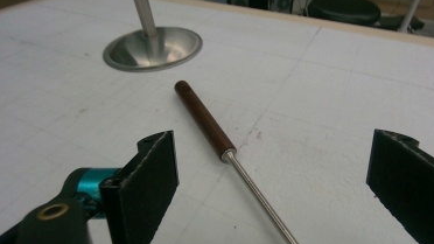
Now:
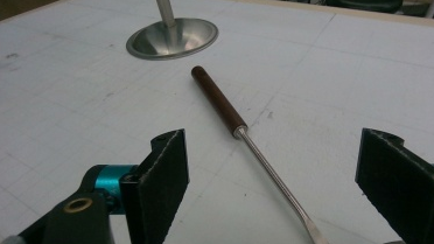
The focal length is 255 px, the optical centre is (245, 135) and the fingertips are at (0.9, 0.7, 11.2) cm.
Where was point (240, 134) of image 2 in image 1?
[229, 158]
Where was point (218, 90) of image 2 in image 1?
[204, 107]
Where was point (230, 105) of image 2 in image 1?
[216, 124]
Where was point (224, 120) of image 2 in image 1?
[210, 141]
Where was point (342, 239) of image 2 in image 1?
out of view
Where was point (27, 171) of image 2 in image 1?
out of view
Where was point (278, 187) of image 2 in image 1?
[270, 218]
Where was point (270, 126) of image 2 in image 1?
[259, 148]
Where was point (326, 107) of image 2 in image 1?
[316, 127]
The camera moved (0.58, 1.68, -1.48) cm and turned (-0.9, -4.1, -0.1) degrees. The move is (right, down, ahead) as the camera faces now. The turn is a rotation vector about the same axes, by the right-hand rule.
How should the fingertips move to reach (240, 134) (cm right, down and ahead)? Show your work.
Match in image 1: (229, 158)
Lens distortion: small
Corrected for the turn = (229, 158) rotated by (0.9, 4.1, 0.1) degrees = (247, 154)
Shift in y = 154 - 134 = 20 px
Pixels from centre = 154 - 135 = 19 px
Depth = (focal length * move down - pixels from centre * move ahead) / shift = (255 * 1.68 - 19 * (-1.48)) / 20 = (428.4 - (-28.12)) / 20 = 456.52 / 20 = 22.8 cm
Right of the camera = (x - centre x) * depth / focal length = (240 - 245) * 22.8 / 255 = -0.4 cm
Down from the camera = (y - centre y) * depth / focal length = (134 - 135) * 22.8 / 255 = -0.1 cm
Offset = (right, down, depth) - fingertips = (-0.4, -0.1, 22.8) - (0.9, 0.7, 11.2) = (-1.3, -0.8, 11.6) cm
Would the fingertips close on that exact spot? no
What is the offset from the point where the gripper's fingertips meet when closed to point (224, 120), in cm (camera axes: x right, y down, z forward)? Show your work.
Match in image 1: (210, 141)
Lens distortion: small
Corrected for the turn = (210, 141) rotated by (0.9, 4.1, 0.1) degrees = (228, 137)
Shift in y = 137 - 120 = 17 px
Pixels from centre = 137 - 135 = 2 px
Depth = (focal length * move down - pixels from centre * move ahead) / shift = (255 * 1.68 - 2 * (-1.48)) / 17 = (428.4 - (-2.96)) / 17 = 431.36 / 17 = 25.4 cm
Right of the camera = (x - centre x) * depth / focal length = (224 - 245) * 25.4 / 255 = -2.1 cm
Down from the camera = (y - centre y) * depth / focal length = (120 - 135) * 25.4 / 255 = -1.5 cm
Offset = (right, down, depth) - fingertips = (-2.1, -1.5, 25.4) - (0.9, 0.7, 11.2) = (-3.0, -2.2, 14.2) cm
Would the fingertips close on that exact spot? no
